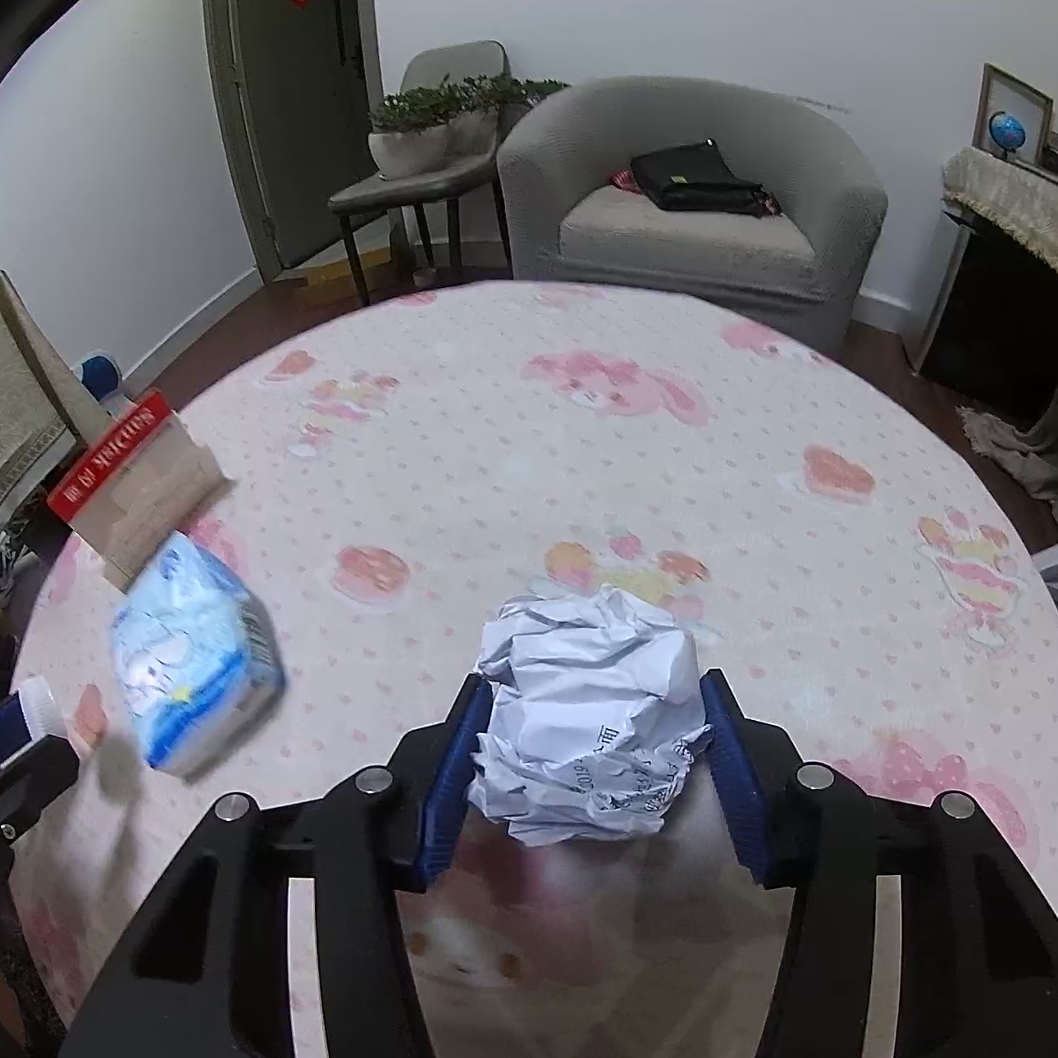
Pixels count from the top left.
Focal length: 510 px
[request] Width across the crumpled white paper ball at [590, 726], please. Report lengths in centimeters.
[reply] It measures about 4.6cm.
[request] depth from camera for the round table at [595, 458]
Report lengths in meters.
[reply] 0.183m.
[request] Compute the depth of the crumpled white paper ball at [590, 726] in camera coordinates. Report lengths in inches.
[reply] The camera is 3.5in from the crumpled white paper ball at [590, 726].
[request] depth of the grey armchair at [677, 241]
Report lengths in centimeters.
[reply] The camera is 77.1cm from the grey armchair at [677, 241].
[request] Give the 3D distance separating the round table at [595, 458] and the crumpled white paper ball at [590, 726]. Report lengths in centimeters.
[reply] About 11.4cm.
